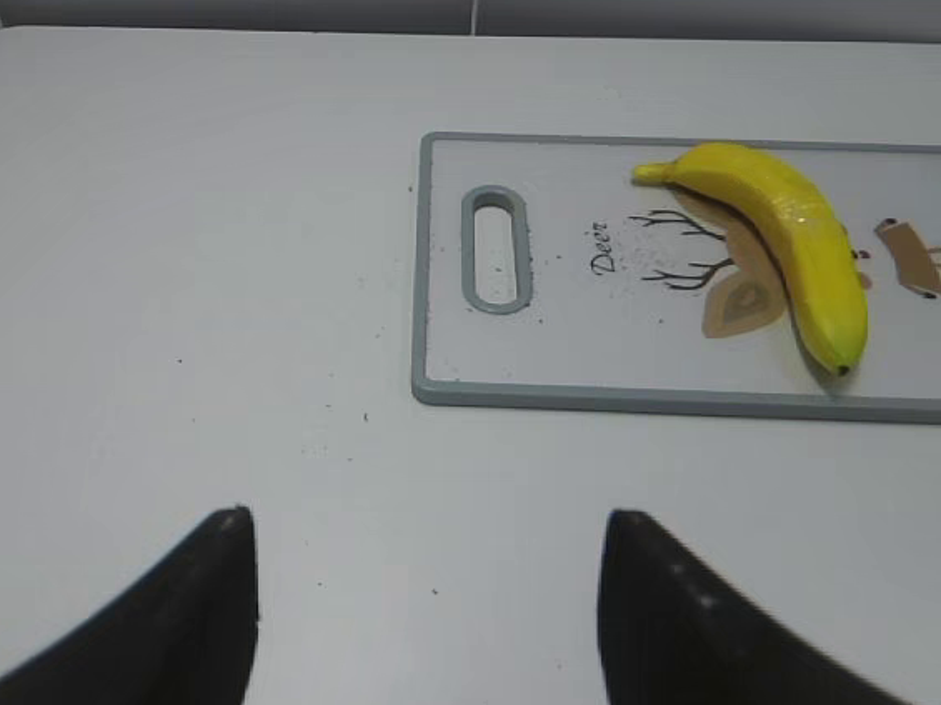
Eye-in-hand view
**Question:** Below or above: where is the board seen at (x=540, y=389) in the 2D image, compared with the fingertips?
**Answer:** In the 2D image, the board seen at (x=540, y=389) is above the fingertips.

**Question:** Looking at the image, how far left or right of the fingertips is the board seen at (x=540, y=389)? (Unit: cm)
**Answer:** 6.3 centimetres to the right to line up with the board seen at (x=540, y=389).

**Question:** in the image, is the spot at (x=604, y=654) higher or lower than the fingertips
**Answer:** In the image, the spot at (x=604, y=654) appears lower than the fingertips.

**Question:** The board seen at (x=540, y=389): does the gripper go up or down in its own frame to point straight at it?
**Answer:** To aim directly at the board seen at (x=540, y=389), the end effector must shift, in its own frame, down.

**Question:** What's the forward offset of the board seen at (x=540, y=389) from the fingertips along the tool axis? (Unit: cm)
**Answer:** 29.1 centimetres forward.

